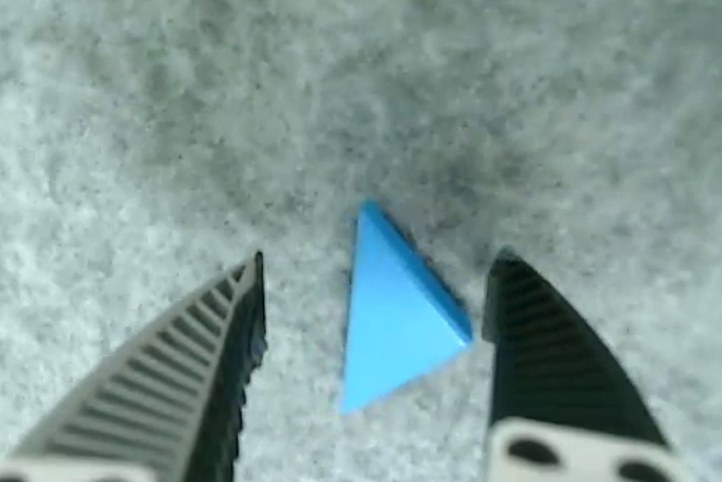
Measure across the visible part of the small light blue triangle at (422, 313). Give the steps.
Physical span: about 2.4 cm
Edge pixels: (349, 306), (468, 318)
Span in pixels = sqrt((468 - 349)^2 + (318 - 306)^2) = 120 px
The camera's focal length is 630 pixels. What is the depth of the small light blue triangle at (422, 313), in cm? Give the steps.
Depth = focal length * physical span / span in pixels = 630 * 2.4 / 120 = 12.6 cm
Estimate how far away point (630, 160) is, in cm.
11.2
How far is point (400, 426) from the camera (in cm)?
14.1
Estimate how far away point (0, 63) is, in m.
0.14
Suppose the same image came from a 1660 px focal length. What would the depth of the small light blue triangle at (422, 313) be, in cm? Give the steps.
Depth = focal length * physical span / span in pixels = 1660 * 2.4 / 120 = 33.2 cm
